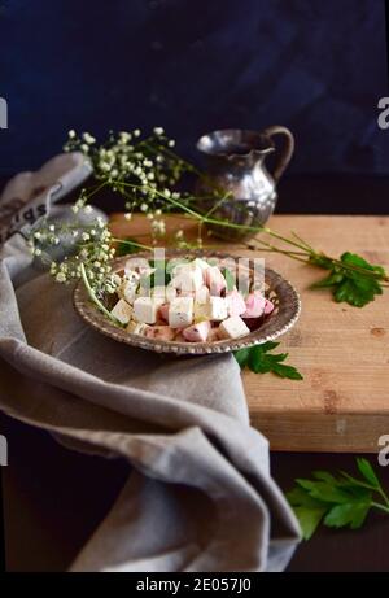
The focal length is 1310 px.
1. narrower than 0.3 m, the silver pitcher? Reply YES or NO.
YES
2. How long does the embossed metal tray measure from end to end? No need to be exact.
0.19 m
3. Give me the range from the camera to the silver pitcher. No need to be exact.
1.33 m
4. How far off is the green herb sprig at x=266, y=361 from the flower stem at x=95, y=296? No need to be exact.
0.16 m
